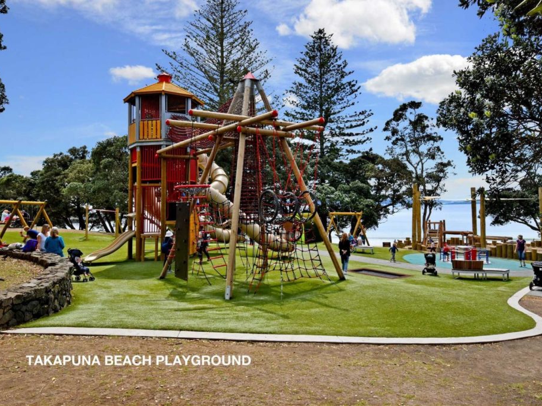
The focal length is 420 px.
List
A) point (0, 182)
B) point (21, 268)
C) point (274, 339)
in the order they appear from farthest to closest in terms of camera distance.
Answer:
point (0, 182) > point (21, 268) > point (274, 339)

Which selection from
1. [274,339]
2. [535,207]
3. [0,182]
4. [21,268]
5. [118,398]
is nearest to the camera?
[118,398]

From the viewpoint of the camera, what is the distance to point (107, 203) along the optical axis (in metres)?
38.7

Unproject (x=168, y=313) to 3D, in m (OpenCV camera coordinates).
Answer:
(-2.07, 2.23, 8.54)

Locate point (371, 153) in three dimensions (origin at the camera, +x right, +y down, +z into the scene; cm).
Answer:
(1030, -506, 4276)

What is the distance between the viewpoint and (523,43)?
11.9m

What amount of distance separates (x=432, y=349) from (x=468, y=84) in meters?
9.71

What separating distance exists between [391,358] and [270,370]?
2028mm

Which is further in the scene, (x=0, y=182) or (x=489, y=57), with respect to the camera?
(x=0, y=182)

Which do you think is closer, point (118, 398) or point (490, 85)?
point (118, 398)

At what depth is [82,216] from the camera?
4729 cm

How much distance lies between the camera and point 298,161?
34.4 m

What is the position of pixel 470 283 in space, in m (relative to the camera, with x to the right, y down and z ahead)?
(6.75, 2.71, 14.01)

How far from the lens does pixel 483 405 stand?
4.95 m

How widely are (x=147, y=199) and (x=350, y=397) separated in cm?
1412

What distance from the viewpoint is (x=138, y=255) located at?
1723 cm

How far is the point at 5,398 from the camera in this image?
4736 millimetres

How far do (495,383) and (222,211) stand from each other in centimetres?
1175

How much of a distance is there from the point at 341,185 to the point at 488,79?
2431 centimetres

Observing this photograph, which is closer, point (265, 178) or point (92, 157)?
point (265, 178)

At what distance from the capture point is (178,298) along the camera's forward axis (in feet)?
33.3

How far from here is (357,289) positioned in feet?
35.5

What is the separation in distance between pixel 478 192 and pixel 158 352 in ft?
41.3
